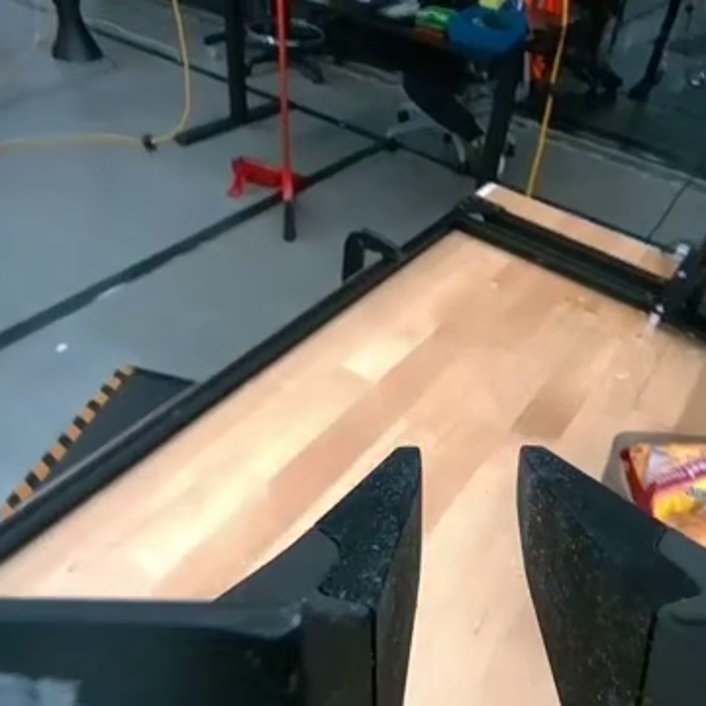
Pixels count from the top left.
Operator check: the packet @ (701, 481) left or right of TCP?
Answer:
Right
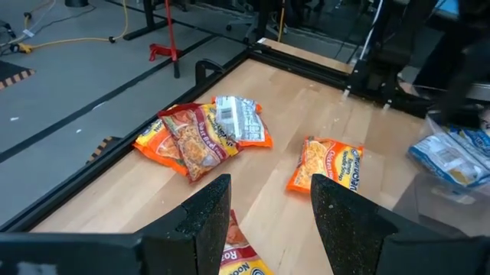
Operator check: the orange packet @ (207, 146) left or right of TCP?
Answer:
Left
